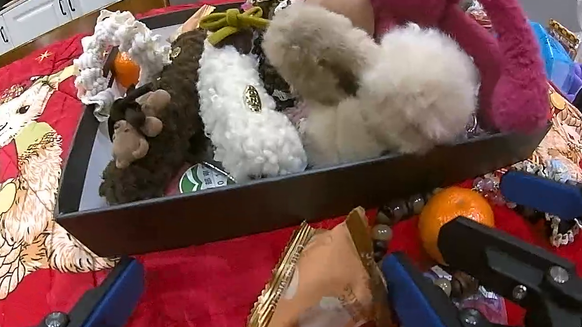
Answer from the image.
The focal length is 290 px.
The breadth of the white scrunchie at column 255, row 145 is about 3 cm.
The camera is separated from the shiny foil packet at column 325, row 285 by 9 cm.
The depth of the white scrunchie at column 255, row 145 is 10 cm.
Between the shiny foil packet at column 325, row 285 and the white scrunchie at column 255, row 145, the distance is 5 cm.
